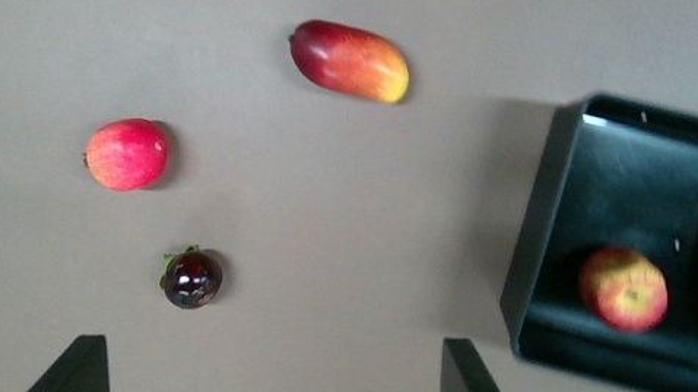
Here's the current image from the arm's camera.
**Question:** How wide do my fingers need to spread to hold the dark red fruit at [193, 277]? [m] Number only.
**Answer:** 0.062

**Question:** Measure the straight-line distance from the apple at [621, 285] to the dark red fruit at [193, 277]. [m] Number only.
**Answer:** 0.406

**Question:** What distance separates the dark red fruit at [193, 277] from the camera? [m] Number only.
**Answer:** 0.577

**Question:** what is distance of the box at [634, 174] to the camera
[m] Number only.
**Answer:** 0.561

